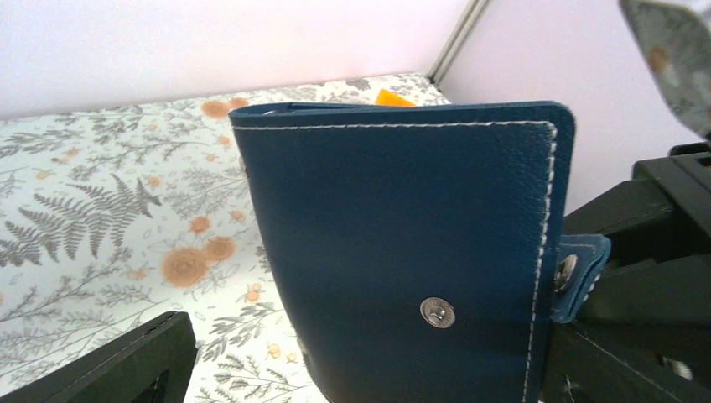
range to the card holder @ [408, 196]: 8 centimeters
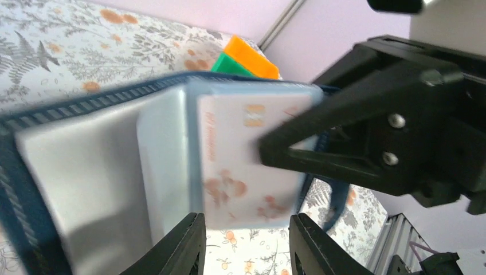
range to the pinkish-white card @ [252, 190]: 14 centimeters
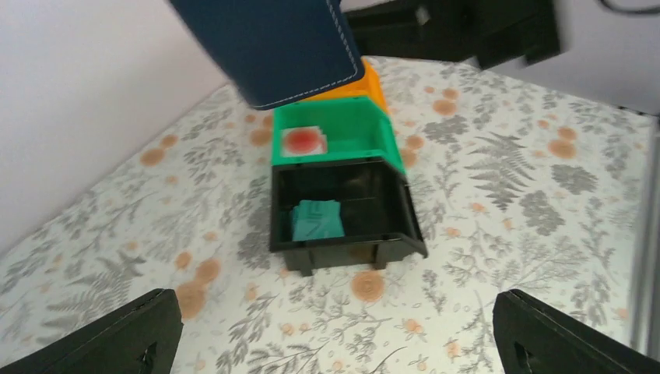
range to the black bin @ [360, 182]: 46 centimeters
